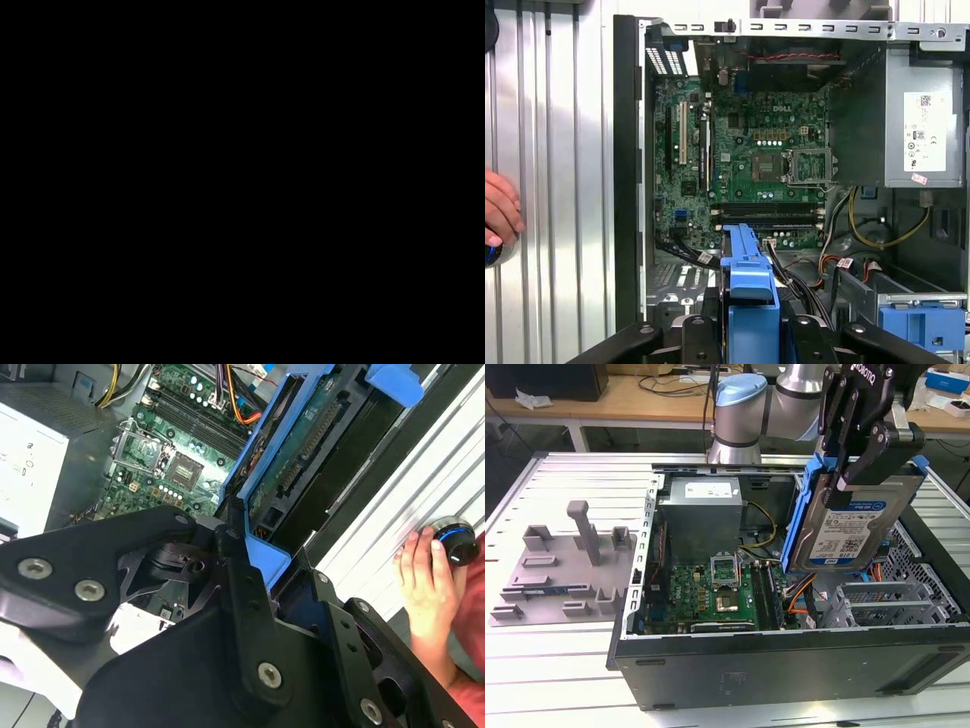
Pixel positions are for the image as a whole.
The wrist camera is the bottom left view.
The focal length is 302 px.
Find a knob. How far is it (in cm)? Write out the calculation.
Location: (454, 542)
Endpoints: (442, 517), (471, 561)
Span in the image = sqrt((471 - 442)^2 + (561 - 517)^2) = 53 px
Physical span: about 7.6 cm
Distance = focal length * physical span / span in the image = 302 * 7.6 / 53 = 43.3 cm
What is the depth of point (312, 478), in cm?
12.3
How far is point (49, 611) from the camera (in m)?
0.059
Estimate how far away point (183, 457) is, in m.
0.407
